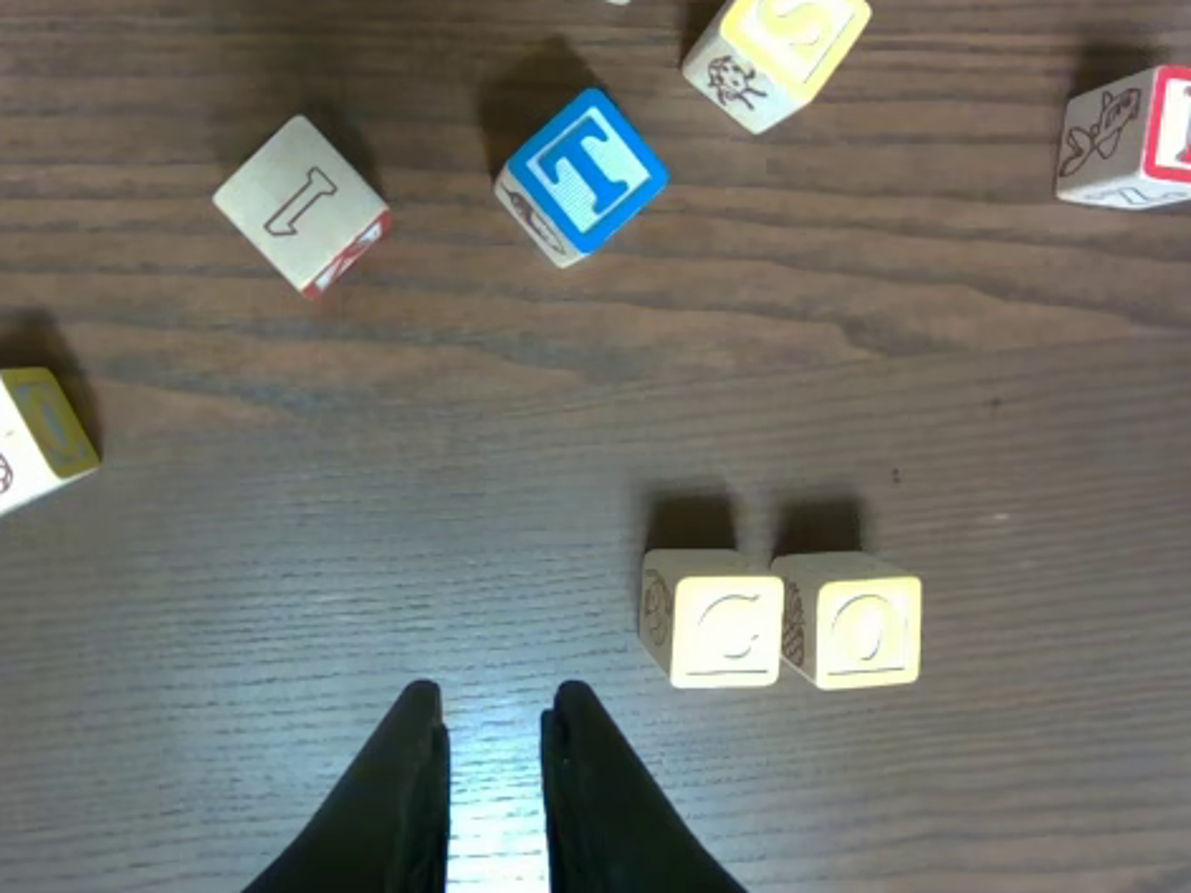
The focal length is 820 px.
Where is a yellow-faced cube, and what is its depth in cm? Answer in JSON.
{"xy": [711, 605], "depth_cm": 21.5}
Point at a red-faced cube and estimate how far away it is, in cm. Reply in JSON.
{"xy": [1154, 130], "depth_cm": 21.6}
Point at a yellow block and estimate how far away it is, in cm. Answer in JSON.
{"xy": [795, 21], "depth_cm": 20.3}
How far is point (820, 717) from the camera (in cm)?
25.5
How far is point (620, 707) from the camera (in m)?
0.247
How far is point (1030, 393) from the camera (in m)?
0.252
